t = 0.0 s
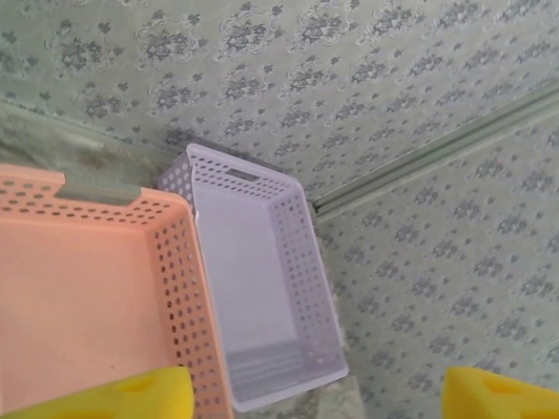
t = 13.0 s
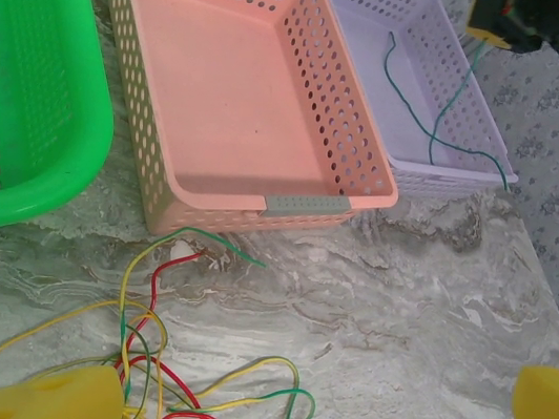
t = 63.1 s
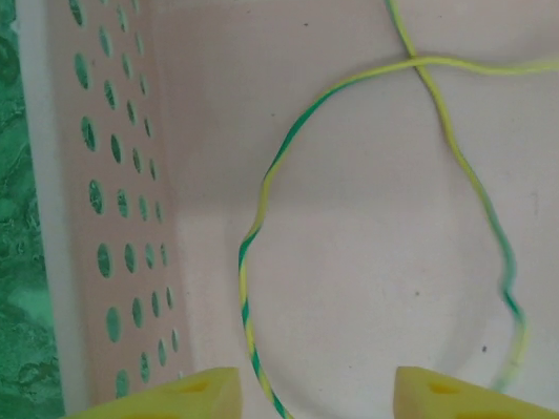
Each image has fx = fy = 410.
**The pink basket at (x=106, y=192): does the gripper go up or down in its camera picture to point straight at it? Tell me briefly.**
Up from the camera's view.

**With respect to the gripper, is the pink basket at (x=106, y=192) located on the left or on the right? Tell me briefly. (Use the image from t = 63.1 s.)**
Left!

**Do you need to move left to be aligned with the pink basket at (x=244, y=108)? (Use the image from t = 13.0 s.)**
yes

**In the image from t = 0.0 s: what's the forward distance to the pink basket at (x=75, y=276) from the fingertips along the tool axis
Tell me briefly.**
I'd say 302 millimeters.

